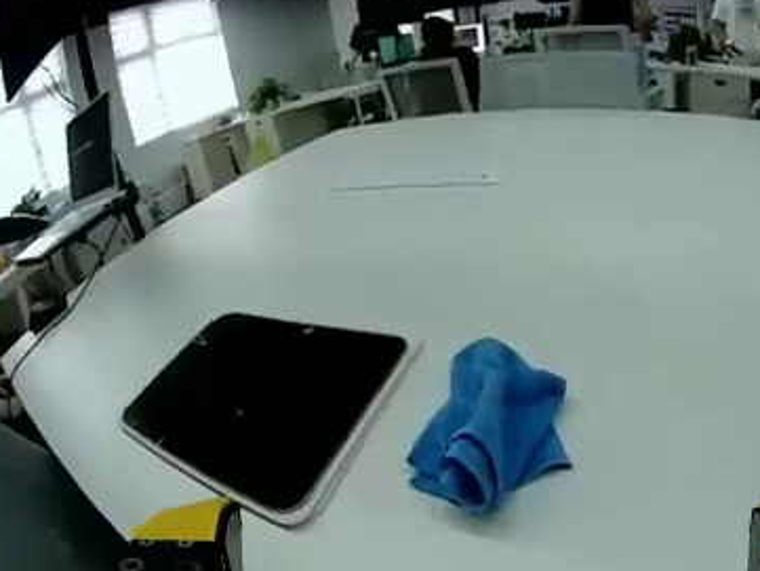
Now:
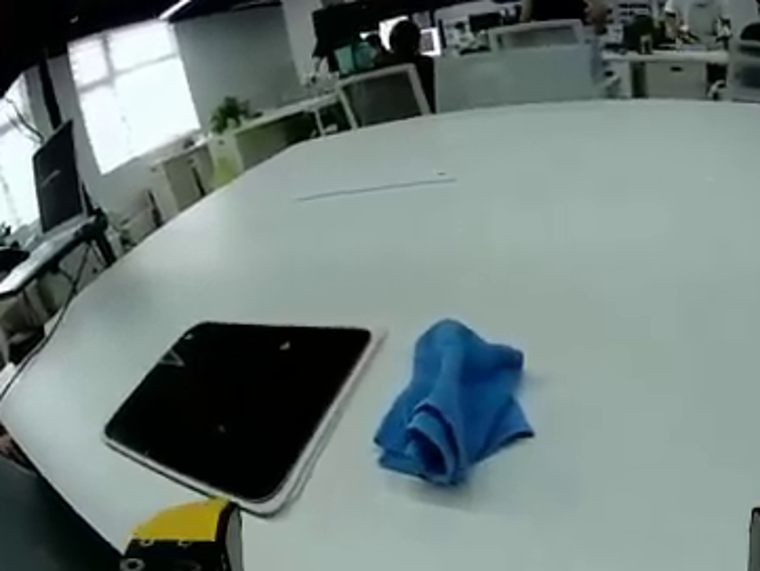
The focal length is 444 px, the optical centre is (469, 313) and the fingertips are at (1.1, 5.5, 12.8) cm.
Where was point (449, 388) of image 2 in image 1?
[490, 416]
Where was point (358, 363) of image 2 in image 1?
[392, 373]
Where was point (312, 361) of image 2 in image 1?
[344, 365]
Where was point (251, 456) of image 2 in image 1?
[278, 462]
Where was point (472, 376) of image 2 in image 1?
[513, 402]
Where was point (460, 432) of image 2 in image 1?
[499, 464]
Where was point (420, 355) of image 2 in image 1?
[458, 373]
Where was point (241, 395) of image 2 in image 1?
[268, 394]
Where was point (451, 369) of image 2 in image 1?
[493, 395]
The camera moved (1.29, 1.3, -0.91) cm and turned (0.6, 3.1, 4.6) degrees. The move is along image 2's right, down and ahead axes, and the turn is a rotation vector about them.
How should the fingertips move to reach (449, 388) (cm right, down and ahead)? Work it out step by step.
Same point in image 1: (490, 416)
Lens distortion: small
Without the rotation = (490, 416) rotated by (-0.6, -3.1, -4.6) degrees = (474, 420)
Disparity in y = 420 - 388 = 32 px
Pixels from centre = 420 - 313 = 107 px
Depth = (focal length * move down - pixels from centre * move ahead) / disparity = (444 * 1.3 - 107 * (-0.91)) / 32 = (577.2 - (-97.37)) / 32 = 674.57 / 32 = 21.1 cm
Right of the camera = (x - centre x) * depth / focal length = (449 - 469) * 21.1 / 444 = -1.0 cm
Down from the camera = (y - centre y) * depth / focal length = (388 - 313) * 21.1 / 444 = 3.6 cm
From the fingertips = (right, down, depth) - fingertips = (-1.0, 3.6, 21.1) - (1.1, 5.5, 12.8) = (-2.1, -1.9, 8.3) cm
Between the fingers? no
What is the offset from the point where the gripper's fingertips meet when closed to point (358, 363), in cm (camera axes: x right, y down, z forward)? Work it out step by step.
Same point in image 1: (392, 373)
Lens distortion: small
Without the rotation = (392, 373) rotated by (-0.6, -3.1, -4.6) degrees = (372, 385)
Disparity in y = 385 - 363 = 22 px
Pixels from centre = 385 - 313 = 72 px
Depth = (focal length * move down - pixels from centre * move ahead) / disparity = (444 * 1.3 - 72 * (-0.91)) / 22 = (577.2 - (-65.52)) / 22 = 642.72 / 22 = 29.2 cm
Right of the camera ≈ -7.5 cm
Down from the camera ≈ 3.4 cm
From the fingertips = (right, down, depth) - fingertips = (-7.5, 3.4, 29.2) - (1.1, 5.5, 12.8) = (-8.6, -2.1, 16.4) cm
Between the fingers? no
